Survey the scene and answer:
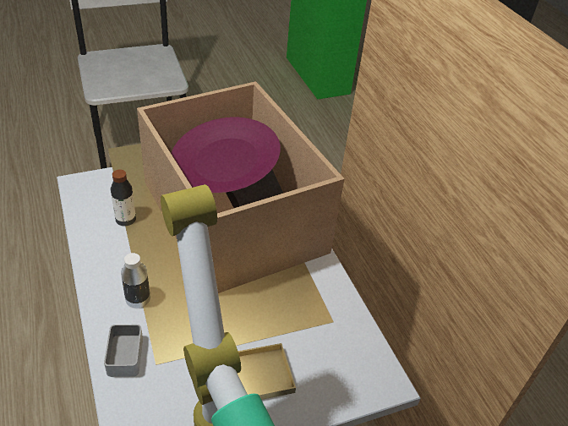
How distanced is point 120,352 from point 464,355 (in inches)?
31.20

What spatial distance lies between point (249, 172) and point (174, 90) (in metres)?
1.38

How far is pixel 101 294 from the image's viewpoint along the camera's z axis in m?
1.24

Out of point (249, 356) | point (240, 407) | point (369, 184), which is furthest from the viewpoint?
point (369, 184)

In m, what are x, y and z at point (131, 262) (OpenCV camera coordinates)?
(-0.292, 0.095, 1.148)

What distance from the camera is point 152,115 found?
137.0cm

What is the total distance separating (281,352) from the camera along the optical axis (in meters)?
1.16

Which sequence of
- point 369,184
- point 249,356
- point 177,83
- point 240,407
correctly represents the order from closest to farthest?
1. point 240,407
2. point 249,356
3. point 369,184
4. point 177,83

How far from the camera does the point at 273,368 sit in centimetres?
114.0

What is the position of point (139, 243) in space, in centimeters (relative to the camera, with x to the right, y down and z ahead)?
(-32.6, 6.8, 135.0)

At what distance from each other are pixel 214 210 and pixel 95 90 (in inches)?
75.49

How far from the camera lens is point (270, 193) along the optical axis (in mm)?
1334

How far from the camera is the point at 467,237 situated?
1326 millimetres

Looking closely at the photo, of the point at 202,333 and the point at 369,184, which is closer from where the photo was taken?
the point at 202,333

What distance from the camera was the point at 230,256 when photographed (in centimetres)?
120.3

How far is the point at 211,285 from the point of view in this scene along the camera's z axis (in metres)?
0.81

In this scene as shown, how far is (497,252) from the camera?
124.1cm

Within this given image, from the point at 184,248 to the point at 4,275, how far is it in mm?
1832

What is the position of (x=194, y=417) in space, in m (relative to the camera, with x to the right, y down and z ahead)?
(-0.152, 0.349, 1.024)

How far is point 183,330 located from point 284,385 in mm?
227

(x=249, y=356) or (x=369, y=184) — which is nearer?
(x=249, y=356)

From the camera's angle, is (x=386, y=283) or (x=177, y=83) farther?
(x=177, y=83)

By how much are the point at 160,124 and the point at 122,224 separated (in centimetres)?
24.7
